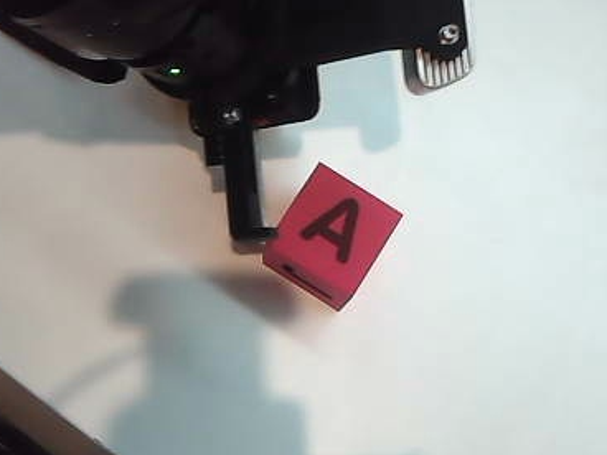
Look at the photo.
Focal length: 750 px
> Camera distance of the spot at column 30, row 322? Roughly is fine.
40 cm, roughly.
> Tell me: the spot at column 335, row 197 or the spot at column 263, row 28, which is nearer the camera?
The spot at column 263, row 28 is nearer.
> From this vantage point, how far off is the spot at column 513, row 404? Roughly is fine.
Maybe 41 cm.
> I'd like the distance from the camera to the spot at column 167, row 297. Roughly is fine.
The spot at column 167, row 297 sits about 40 cm away.
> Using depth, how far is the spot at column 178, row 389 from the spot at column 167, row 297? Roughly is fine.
About 5 cm, straight-line.
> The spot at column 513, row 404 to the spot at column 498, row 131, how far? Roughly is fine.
Around 16 cm.
